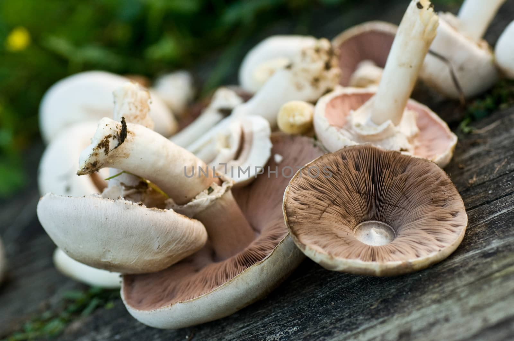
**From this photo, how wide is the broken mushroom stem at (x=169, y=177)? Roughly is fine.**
18 mm

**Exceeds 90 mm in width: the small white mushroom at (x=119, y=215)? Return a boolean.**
false

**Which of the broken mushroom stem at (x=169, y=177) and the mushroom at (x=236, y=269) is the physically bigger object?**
the mushroom

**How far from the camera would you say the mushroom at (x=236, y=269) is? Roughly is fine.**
223 mm

